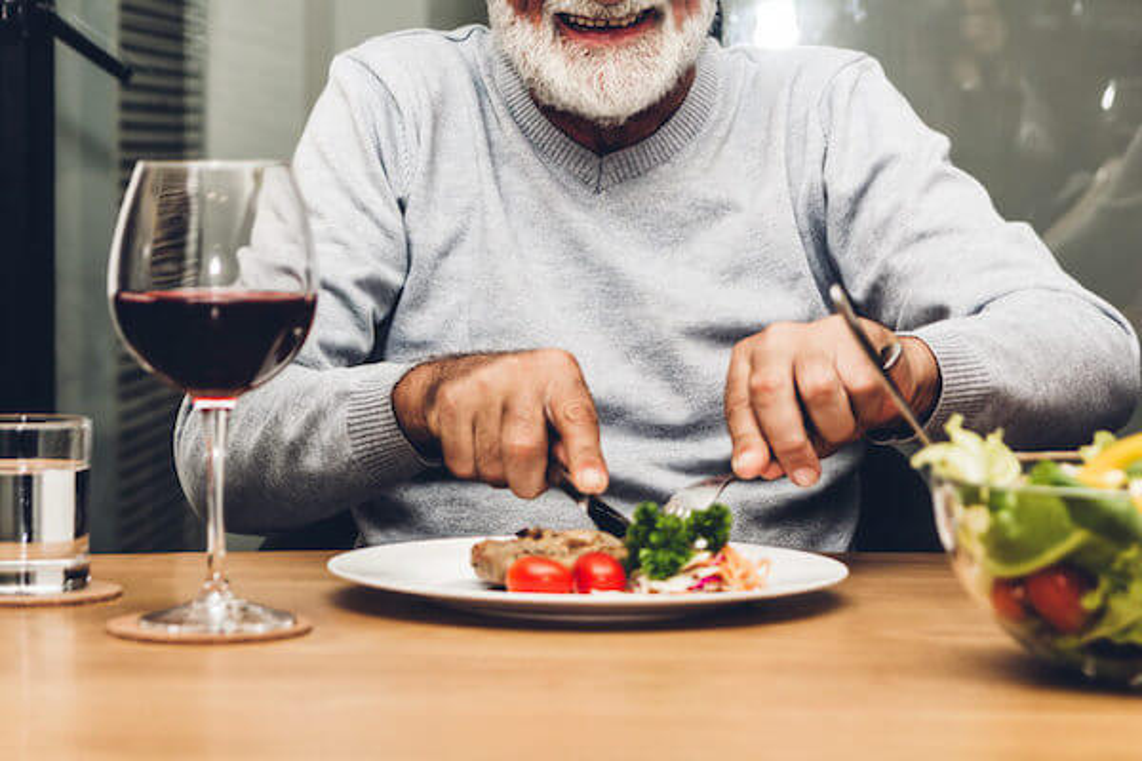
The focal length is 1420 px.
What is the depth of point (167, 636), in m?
0.81
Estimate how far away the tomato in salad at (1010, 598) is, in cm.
69.1
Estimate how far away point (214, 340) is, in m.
0.83
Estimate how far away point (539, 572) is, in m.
0.90
